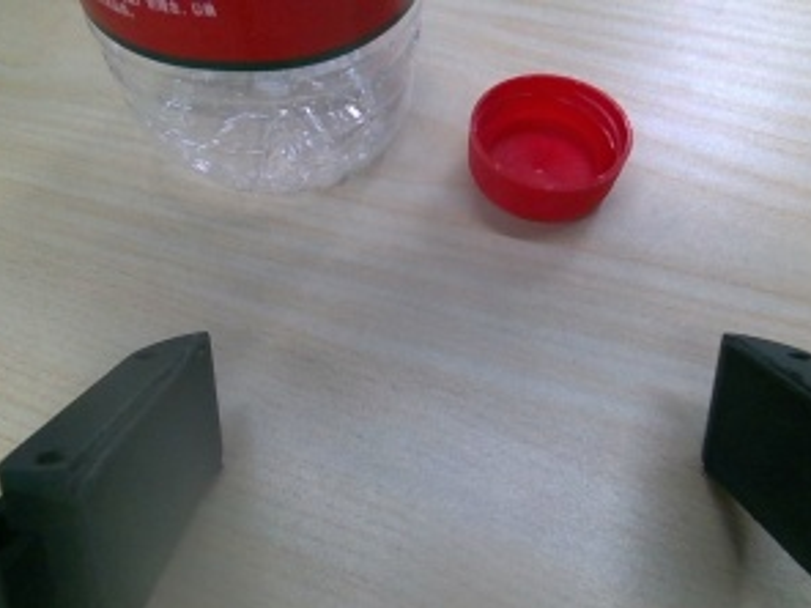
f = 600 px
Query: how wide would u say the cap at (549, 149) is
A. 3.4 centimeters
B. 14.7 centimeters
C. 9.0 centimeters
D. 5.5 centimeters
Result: A.
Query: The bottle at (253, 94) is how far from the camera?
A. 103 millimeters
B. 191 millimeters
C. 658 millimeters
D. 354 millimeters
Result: A.
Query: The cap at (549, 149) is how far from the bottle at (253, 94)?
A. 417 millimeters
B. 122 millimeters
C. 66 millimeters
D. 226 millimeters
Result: C.
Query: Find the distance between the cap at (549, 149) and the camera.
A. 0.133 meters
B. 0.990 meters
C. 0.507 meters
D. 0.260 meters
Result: A.
